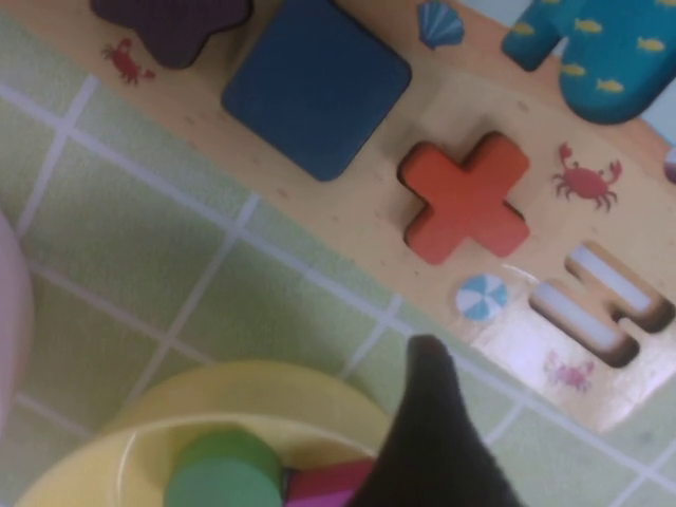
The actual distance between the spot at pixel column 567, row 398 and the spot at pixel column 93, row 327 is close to 0.138 meters.
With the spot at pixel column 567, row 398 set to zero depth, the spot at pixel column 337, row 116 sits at -0.036 meters.
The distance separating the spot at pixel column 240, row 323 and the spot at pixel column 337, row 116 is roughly 0.066 meters.
